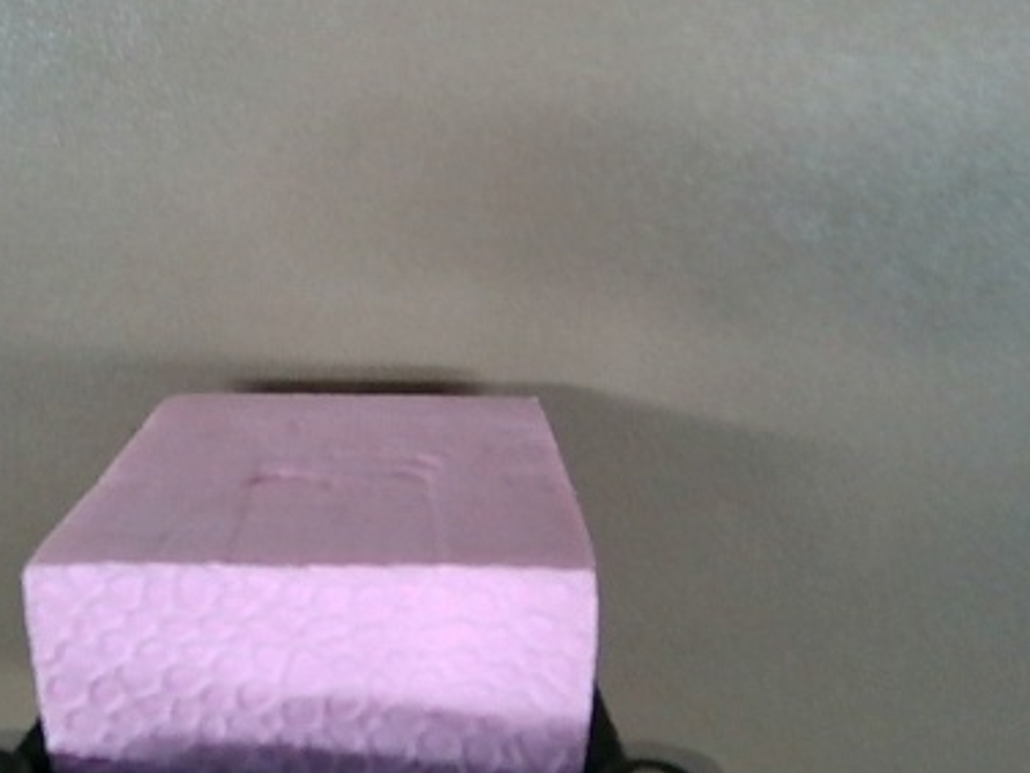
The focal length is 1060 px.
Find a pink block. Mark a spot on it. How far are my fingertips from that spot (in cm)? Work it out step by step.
Where the fingertips would meet: at (340, 712), depth: about 16.4 cm
Pink block: at (318, 613), depth: about 11.1 cm
Ahead = object depth - fingertip depth = 11.1 - 16.4 = -5.3 cm
Right of the fingertips: about 0.1 cm
Down from the fingertips: about -3.1 cm
Total distance = sqrt(ahead^2 + right^2 + down^2) = sqrt((-5.3)^2 + 0.1^2 + (-3.1)^2) = 6.1 cm
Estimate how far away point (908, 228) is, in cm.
18.0
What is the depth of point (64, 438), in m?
0.19
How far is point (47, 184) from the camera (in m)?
0.18
